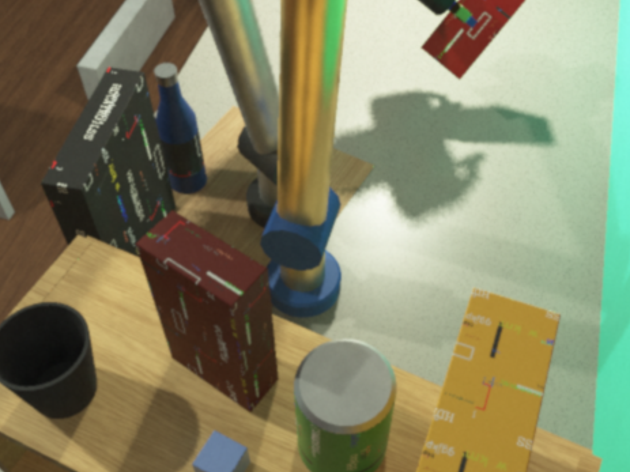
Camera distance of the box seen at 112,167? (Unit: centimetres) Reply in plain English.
Around 93.4 cm.
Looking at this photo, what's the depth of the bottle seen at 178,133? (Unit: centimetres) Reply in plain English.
The bottle seen at 178,133 sits about 111.1 cm away.
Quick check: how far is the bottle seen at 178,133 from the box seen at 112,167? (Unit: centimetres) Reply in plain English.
About 19.4 cm.
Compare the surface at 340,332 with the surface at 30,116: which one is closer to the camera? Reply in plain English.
Looks like the surface at 340,332.
